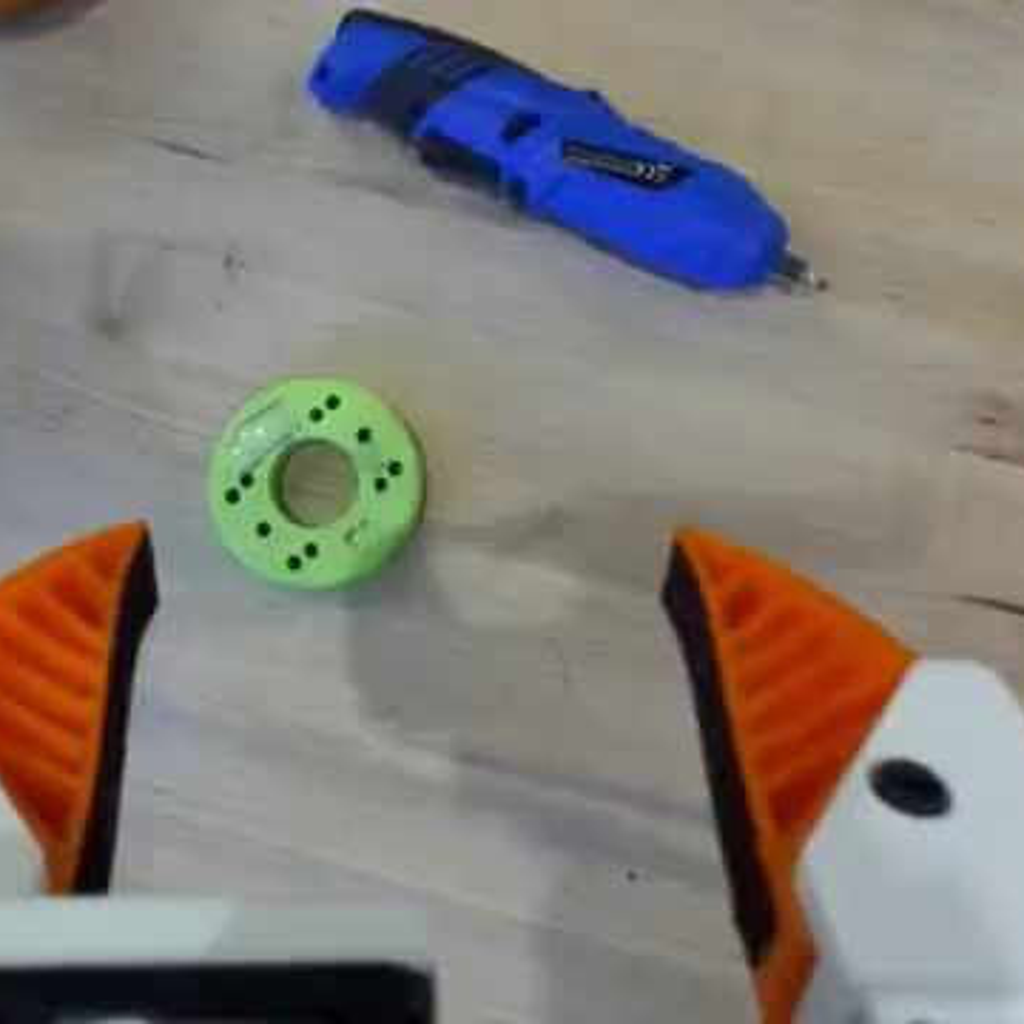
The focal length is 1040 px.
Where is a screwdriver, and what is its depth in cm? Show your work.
Location: (553, 149)
Endpoints: (543, 220), (602, 96)
Apparent span = sqrt((602 - 543)^2 + (220 - 96)^2) = 137 px
Physical span ≈ 5.3 cm
Depth = focal length * physical span / apparent span = 1040 * 5.3 / 137 = 40.2 cm
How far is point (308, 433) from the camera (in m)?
0.438
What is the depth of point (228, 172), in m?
0.460
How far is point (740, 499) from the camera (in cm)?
44.6
